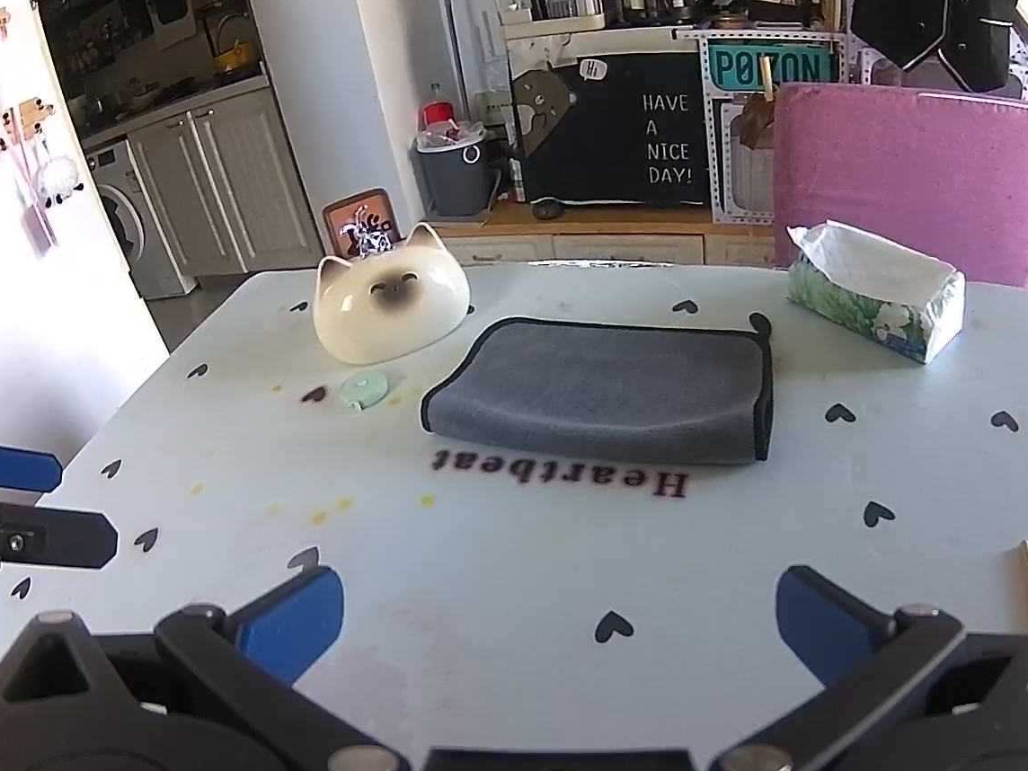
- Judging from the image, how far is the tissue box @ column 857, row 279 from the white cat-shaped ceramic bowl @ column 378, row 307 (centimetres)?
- Close to 48.1 centimetres.
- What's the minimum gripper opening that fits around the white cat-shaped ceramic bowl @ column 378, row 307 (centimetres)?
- 11.3 centimetres wide.
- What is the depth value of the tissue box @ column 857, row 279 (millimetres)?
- About 586 millimetres from the camera.
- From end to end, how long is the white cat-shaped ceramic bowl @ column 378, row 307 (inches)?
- About 6.9 inches.
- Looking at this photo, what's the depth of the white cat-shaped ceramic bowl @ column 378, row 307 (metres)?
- 0.673 metres from the camera.
